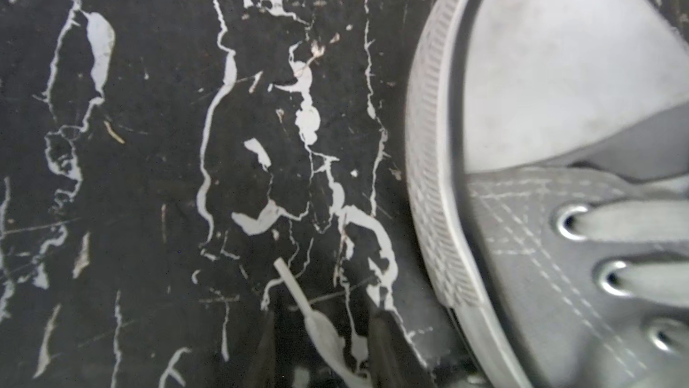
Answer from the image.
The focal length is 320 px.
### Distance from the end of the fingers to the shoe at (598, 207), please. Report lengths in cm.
approximately 7.6 centimetres

